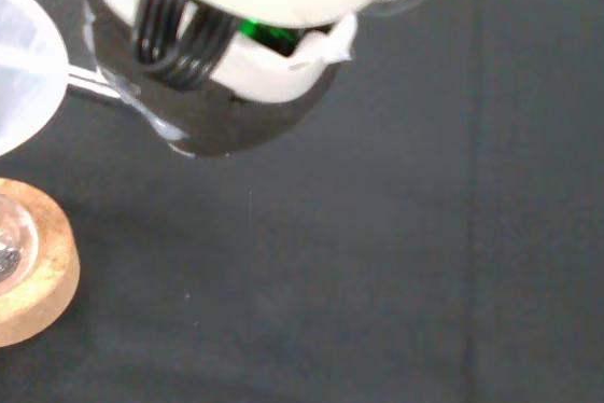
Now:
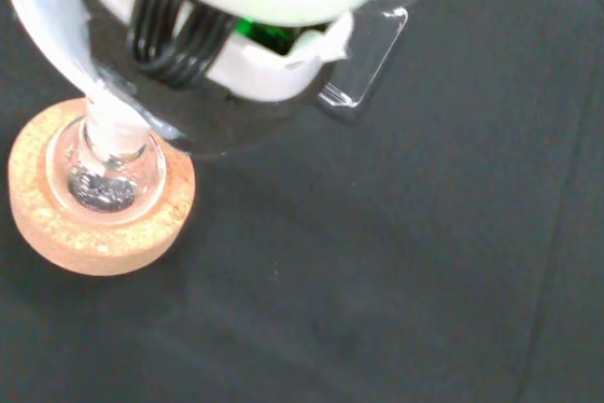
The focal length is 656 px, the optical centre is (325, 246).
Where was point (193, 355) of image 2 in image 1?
[112, 397]
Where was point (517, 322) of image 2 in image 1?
[451, 280]
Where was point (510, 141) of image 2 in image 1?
[406, 111]
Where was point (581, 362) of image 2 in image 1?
[530, 301]
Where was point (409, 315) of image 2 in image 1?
[334, 301]
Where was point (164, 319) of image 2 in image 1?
[76, 371]
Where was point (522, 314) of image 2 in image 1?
[455, 270]
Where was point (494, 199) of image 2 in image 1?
[401, 169]
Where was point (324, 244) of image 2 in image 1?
[231, 257]
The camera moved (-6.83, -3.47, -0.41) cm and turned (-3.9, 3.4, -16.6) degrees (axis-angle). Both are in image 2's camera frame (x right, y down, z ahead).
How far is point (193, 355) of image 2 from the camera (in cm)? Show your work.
Match in image 1: (112, 397)
Lens distortion: small
Corrected for the turn = (112, 397) rotated by (3.9, -3.4, 16.6) degrees = (42, 281)
Shift in x = 42 - 193 = -151 px
Pixels from centre = 42 - 325 = -283 px
Depth = (focal length · move right - pixels from centre · move ahead) / shift = (656 · (-6.83) - (-283) · (-0.41)) / (-151) = (-4480.48 - 116.03) / (-151) = -4596.51 / (-151) = 30.4 cm
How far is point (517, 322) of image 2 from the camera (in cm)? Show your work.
Match in image 1: (451, 280)
Lens distortion: small
Corrected for the turn = (451, 280) rotated by (3.9, -3.4, 16.6) degrees = (403, 264)
Shift in x = 403 - 517 = -114 px
Pixels from centre = 403 - 325 = 78 px
Depth = (focal length · move right - pixels from centre · move ahead) / shift = (656 · (-6.83) - 78 · (-0.41)) / (-114) = (-4480.48 - (-31.98)) / (-114) = -4448.5 / (-114) = 39.0 cm
